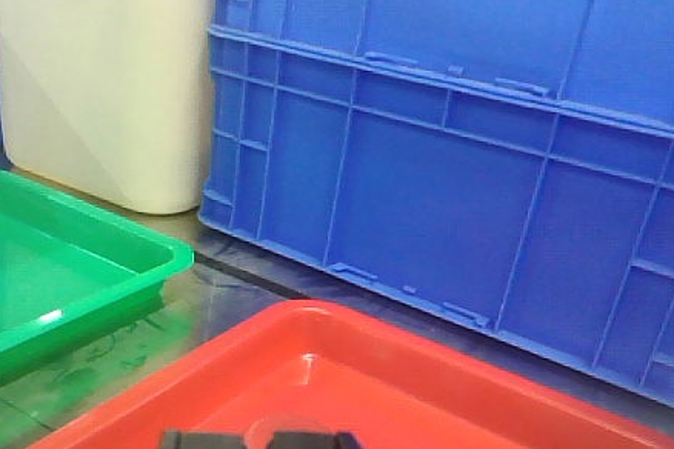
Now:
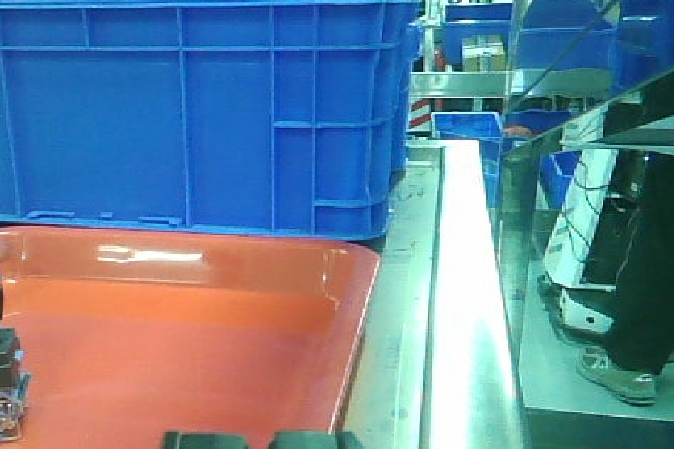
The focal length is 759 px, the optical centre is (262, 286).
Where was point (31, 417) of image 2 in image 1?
out of view
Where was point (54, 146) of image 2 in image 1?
[377, 210]
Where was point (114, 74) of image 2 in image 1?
[462, 160]
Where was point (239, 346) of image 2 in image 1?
out of view
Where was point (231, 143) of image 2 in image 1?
[572, 265]
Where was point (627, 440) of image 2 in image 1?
out of view
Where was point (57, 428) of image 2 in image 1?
out of view
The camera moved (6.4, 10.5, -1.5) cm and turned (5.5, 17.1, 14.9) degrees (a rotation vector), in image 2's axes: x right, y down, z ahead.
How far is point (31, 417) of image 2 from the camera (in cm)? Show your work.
Same point in image 1: out of view, so can't triangulate
Estimated depth: about 31.6 cm
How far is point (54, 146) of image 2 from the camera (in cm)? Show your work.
Same point in image 1: (377, 210)
Lens distortion: small
With the camera's turn undone = (377, 210) rotated by (-5.5, -17.1, -14.9) degrees = (137, 285)
Disparity in y = 285 - 146 = 139 px
Pixels from centre = 285 - 286 = -1 px
Depth = (focal length * move down - pixels from centre * move ahead) / disparity = (759 * 10.5 - (-1) * (-1.5)) / 139 = (7969.5 - 1.5) / 139 = 7968 / 139 = 57.3 cm
